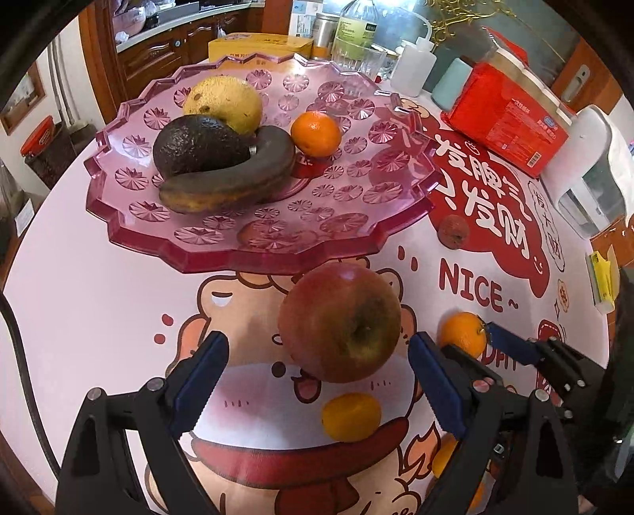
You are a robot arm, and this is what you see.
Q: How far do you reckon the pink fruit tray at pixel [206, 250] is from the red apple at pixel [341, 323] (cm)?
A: About 6.7 cm
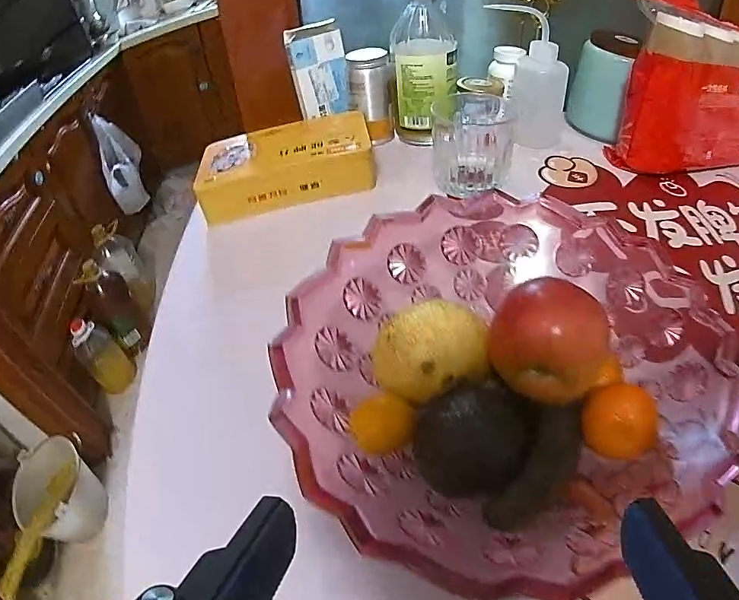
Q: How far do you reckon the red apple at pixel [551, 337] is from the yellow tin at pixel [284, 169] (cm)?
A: About 32.3 cm
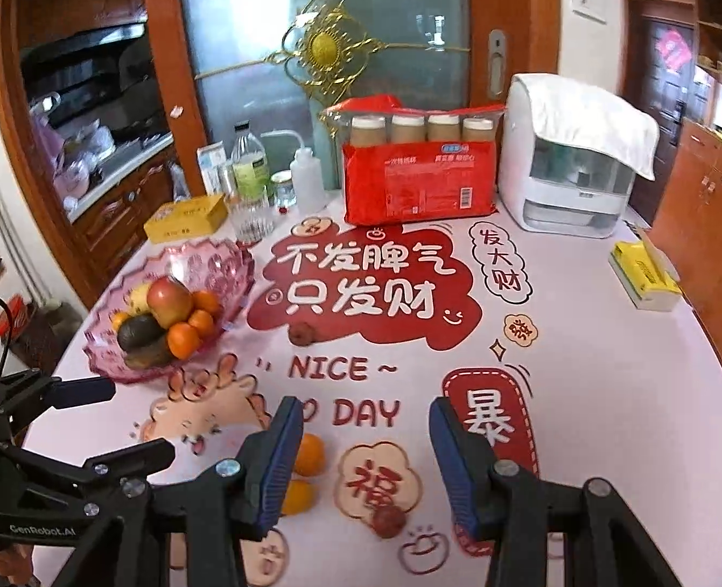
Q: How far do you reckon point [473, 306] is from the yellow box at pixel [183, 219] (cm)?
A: About 57.8 cm
